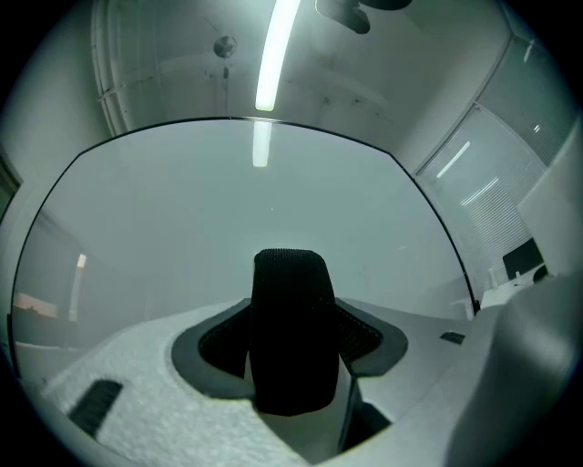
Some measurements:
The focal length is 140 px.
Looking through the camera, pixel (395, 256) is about 15.5 cm away.
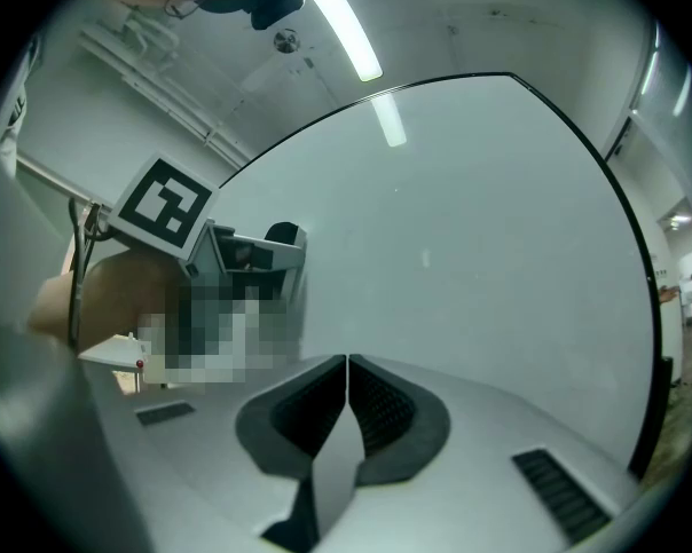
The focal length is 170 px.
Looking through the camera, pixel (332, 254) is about 20.5 cm away.
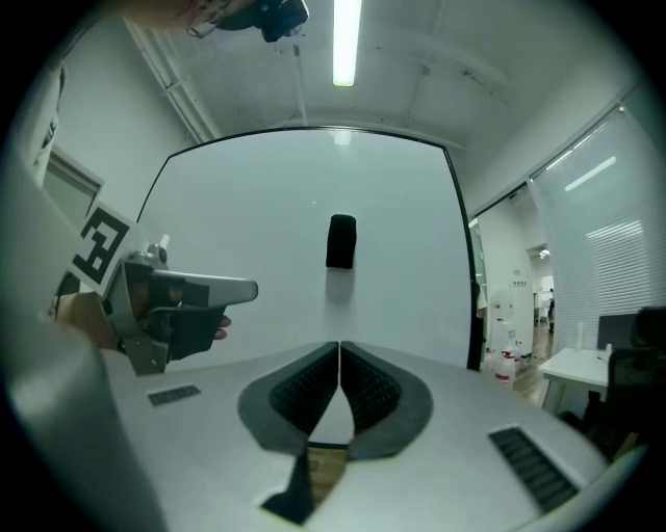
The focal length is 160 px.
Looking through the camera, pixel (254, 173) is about 36.7 cm away.
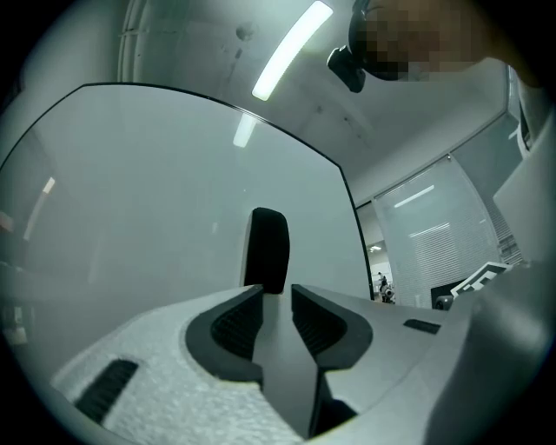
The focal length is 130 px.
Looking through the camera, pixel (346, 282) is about 25.3 cm away.
